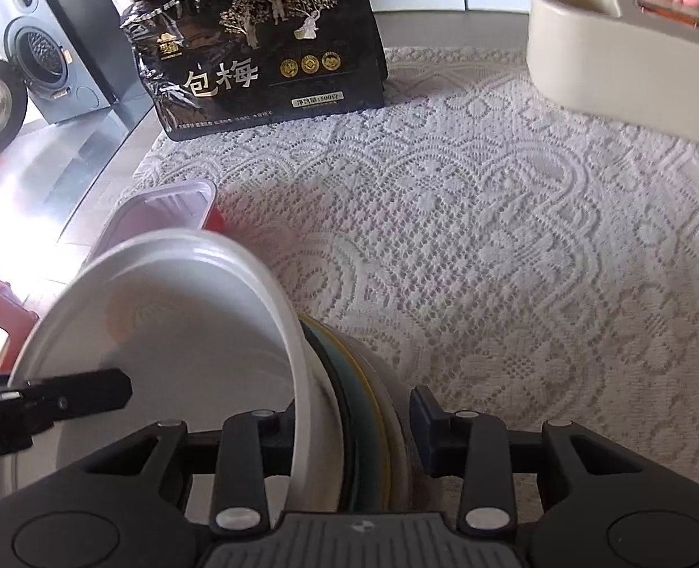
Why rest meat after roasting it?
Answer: To help it keep its juices
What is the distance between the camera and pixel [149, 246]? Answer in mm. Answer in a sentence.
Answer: The estimated depth of pixel [149, 246] from the camera is 136 mm.
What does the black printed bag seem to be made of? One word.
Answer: Plastic
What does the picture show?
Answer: A black gripper is at a stack of bowls on a table with a white lace cloth, with a black printed bag and a beige container behind.
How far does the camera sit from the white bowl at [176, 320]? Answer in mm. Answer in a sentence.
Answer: The depth of the white bowl at [176, 320] is 159 mm.
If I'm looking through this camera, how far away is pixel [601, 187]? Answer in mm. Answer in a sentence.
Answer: Along the camera's viewing axis, pixel [601, 187] is 271 mm out.
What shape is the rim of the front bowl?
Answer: The rim of the front bowl is round.
